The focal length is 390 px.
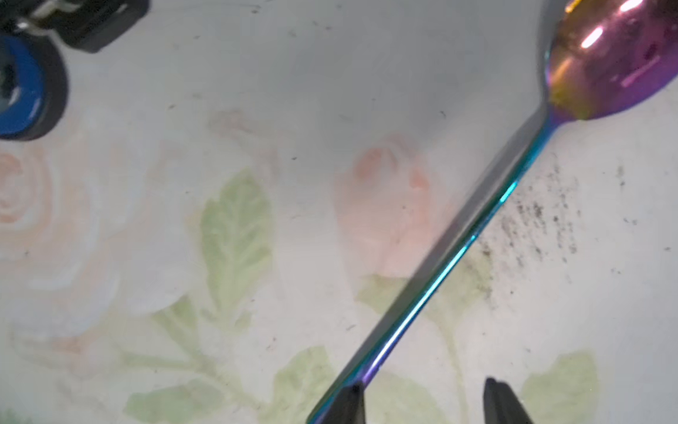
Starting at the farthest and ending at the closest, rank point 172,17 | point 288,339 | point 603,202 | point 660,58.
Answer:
point 288,339
point 172,17
point 603,202
point 660,58

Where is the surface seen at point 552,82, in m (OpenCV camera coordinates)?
(0.066, -0.037, 0.110)

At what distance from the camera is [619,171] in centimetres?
11.9

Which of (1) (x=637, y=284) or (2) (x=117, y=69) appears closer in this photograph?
(1) (x=637, y=284)

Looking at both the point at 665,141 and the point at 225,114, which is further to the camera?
the point at 225,114

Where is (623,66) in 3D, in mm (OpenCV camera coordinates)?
(82, -39, 98)

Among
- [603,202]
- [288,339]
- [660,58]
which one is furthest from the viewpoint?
[288,339]

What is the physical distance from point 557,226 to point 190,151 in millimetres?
137

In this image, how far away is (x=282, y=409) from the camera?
0.181 m

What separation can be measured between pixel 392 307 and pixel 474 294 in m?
0.032

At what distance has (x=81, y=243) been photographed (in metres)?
0.183

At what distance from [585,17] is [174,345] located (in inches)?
7.54

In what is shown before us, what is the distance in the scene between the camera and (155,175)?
165mm

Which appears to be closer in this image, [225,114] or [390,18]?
[390,18]

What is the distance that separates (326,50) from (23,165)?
130mm

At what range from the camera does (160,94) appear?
155 millimetres

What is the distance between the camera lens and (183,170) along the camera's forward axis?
0.530 ft

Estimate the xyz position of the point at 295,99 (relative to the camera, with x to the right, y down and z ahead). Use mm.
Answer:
(-14, -38, 142)

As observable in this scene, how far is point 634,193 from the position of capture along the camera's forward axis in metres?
0.120

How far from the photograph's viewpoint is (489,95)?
0.406ft

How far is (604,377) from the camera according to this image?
0.141 meters

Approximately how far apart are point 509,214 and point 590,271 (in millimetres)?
35

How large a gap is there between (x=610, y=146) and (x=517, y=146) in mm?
31
